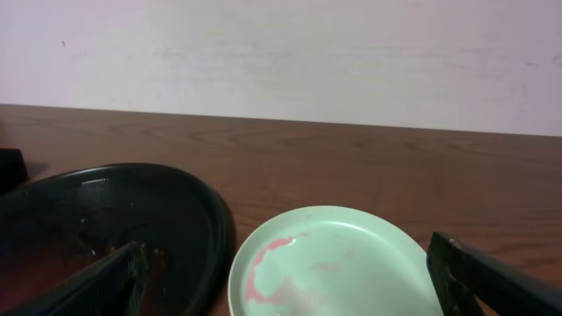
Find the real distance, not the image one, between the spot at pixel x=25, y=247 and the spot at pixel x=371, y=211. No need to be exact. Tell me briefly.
417 mm or so.
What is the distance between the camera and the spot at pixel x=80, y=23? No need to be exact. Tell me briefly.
About 627 mm.
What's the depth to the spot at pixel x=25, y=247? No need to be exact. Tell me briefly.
That's 327 mm.
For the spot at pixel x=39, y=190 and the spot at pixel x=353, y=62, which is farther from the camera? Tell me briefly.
The spot at pixel x=353, y=62 lies farther out.
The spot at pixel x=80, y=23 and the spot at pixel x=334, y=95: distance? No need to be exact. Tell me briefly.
Close to 582 mm.
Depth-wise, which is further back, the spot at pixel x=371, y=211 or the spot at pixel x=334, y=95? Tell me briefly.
The more distant is the spot at pixel x=334, y=95.
